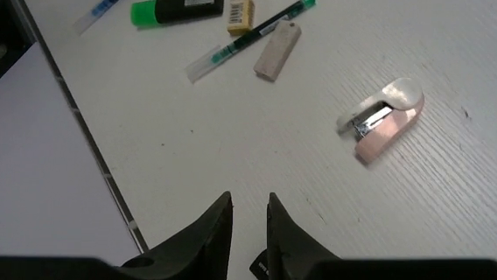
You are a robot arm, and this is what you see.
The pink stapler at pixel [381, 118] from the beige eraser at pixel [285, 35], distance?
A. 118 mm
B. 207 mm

A. 118 mm

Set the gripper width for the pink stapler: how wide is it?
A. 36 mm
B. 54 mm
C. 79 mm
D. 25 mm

A. 36 mm

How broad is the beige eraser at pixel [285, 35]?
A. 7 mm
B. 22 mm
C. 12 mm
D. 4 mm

B. 22 mm

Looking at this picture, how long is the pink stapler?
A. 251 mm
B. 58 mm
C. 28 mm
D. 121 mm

B. 58 mm

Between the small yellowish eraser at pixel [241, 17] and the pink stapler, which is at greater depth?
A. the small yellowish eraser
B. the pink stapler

A. the small yellowish eraser

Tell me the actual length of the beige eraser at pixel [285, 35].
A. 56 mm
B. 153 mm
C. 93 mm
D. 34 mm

A. 56 mm

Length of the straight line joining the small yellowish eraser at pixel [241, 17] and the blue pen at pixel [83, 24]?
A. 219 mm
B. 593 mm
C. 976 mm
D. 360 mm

A. 219 mm

